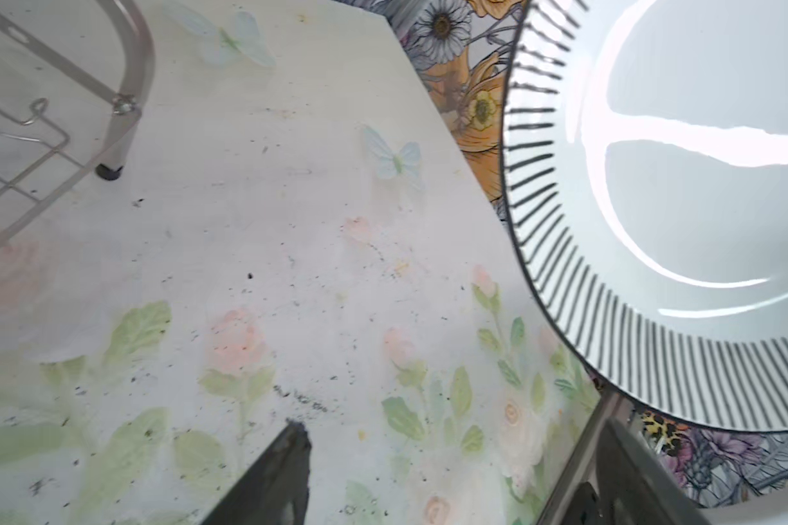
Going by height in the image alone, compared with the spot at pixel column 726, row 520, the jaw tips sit higher.
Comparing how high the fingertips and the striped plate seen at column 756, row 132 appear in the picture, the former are lower.
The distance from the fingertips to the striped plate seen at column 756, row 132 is 15.1 cm.
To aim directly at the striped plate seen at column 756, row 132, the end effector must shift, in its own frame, up.
